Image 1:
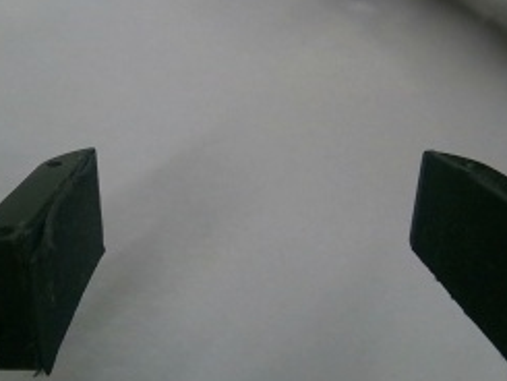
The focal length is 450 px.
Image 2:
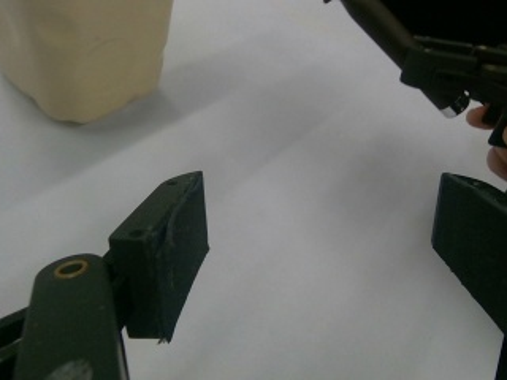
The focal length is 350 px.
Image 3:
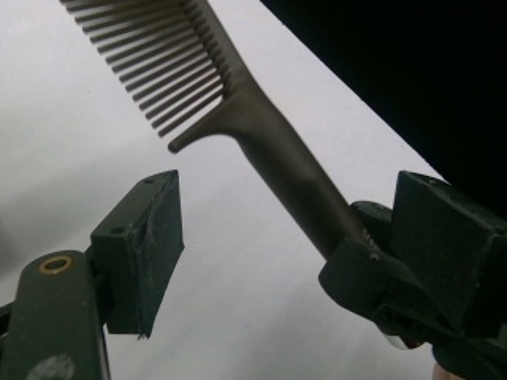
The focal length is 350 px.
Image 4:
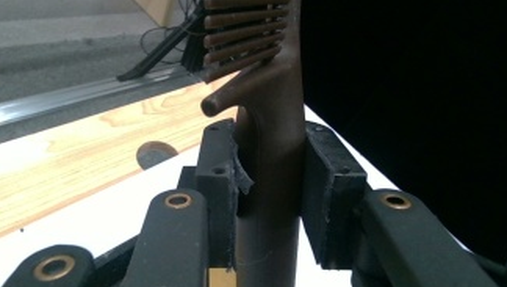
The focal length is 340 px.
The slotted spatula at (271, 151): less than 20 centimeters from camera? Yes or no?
Yes
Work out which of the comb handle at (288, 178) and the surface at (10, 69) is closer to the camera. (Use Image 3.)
comb handle at (288, 178)
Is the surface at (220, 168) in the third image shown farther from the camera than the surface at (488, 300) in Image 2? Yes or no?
Yes
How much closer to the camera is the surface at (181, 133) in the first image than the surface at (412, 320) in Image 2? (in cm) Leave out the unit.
6.5
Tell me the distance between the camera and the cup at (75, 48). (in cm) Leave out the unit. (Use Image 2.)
17.4
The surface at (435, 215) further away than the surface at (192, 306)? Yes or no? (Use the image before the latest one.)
No
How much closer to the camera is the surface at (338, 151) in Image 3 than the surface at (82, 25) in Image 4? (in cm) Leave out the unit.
119.0
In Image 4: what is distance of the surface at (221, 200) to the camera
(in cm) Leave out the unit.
7.9
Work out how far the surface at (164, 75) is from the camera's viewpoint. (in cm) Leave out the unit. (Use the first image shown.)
18.0
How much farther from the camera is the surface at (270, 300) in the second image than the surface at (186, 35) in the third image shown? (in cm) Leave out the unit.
11.7
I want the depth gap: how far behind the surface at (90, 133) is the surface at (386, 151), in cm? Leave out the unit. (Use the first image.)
6.3
